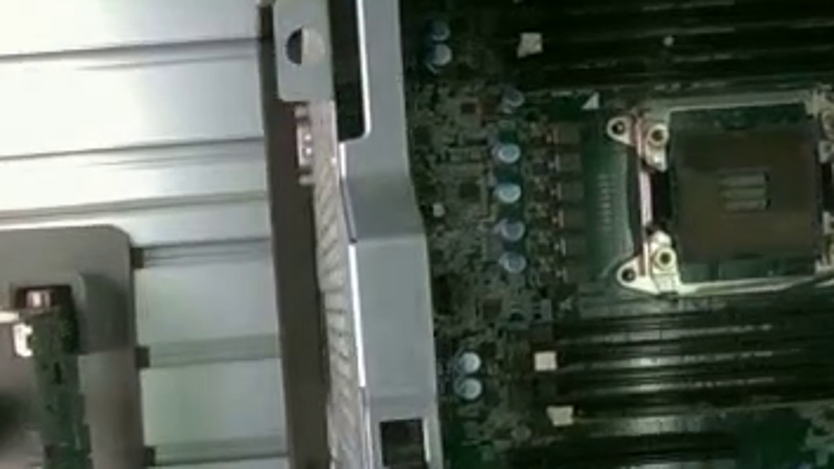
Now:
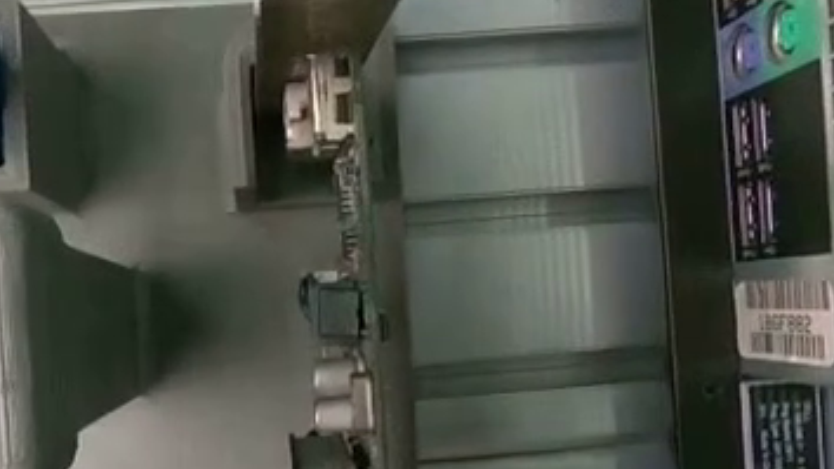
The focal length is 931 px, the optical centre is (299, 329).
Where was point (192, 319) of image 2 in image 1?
[6, 418]
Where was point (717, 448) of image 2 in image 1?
out of view
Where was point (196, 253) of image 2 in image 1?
[8, 379]
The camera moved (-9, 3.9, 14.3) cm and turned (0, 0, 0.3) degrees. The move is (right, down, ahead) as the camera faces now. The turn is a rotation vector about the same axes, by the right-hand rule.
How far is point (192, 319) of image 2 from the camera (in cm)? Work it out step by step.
Match in image 1: (6, 418)
Lens distortion: small
With the camera's turn undone = (6, 418) rotated by (0, 0, -0.3) degrees = (6, 420)
Parallax in x = 6 - 192 = -186 px
Pixels from centre = 6 - 299 = -293 px
Depth = (focal length * move right - pixels from centre * move ahead) / parallax = (931 * (-9) - (-293) * 14.3) / (-186) = (-8379 - (-4189.9)) / (-186) = -4189.1 / (-186) = 22.5 cm
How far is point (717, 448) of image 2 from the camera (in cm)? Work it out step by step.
Match in image 1: out of view, so can't triangulate
Depth by eye ~ 21.5 cm
